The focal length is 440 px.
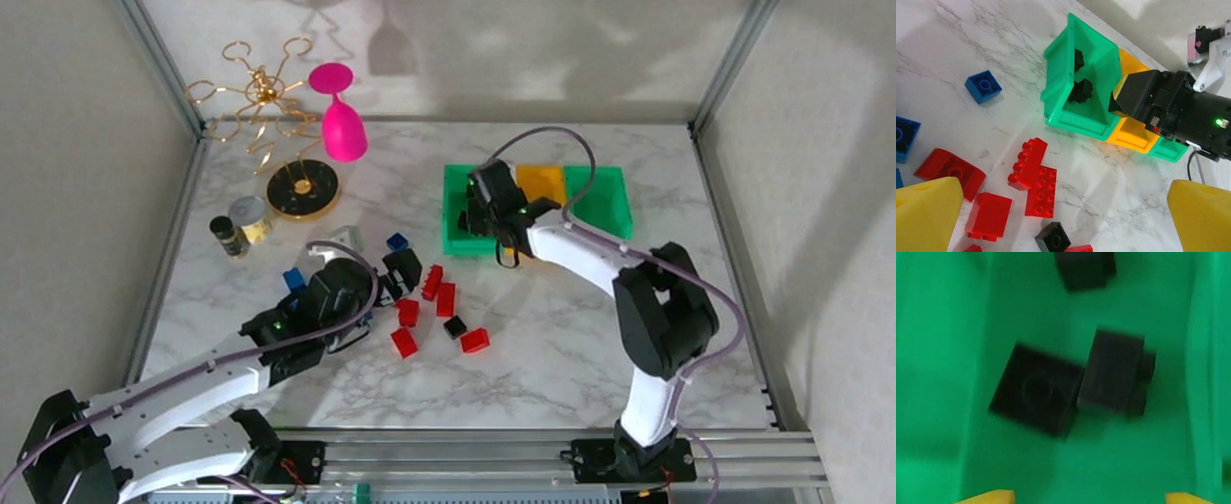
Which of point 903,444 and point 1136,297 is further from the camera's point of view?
point 1136,297

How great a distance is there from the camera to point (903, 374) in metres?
0.153

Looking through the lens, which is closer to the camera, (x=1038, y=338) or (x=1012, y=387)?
(x=1012, y=387)

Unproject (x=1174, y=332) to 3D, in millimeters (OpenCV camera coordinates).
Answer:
(50, -21, 197)

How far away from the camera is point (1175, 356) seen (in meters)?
0.194

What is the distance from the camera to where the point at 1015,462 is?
19.9 centimetres

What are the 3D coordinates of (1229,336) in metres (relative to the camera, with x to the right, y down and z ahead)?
(0.045, -0.012, 0.118)

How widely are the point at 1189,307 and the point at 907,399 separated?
0.123 m

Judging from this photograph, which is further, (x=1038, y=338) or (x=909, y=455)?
(x=1038, y=338)

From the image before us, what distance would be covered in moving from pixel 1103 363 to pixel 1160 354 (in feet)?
0.138

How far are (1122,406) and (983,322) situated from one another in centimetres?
8.8

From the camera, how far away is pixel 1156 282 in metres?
0.203

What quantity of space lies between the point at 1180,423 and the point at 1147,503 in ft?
0.118

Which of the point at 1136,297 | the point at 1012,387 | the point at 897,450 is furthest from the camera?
the point at 1136,297

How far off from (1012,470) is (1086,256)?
9.7 centimetres

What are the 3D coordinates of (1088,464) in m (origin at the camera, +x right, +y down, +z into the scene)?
(0.011, 0.037, 0.193)

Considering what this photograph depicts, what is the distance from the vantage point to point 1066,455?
196mm

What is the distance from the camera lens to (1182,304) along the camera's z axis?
7.82 inches

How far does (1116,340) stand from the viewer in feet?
0.553

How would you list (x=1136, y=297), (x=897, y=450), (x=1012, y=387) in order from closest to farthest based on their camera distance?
(x=897, y=450) → (x=1012, y=387) → (x=1136, y=297)

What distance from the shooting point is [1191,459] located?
17.5cm

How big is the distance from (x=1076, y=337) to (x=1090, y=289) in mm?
25

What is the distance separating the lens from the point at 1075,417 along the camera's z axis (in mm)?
187
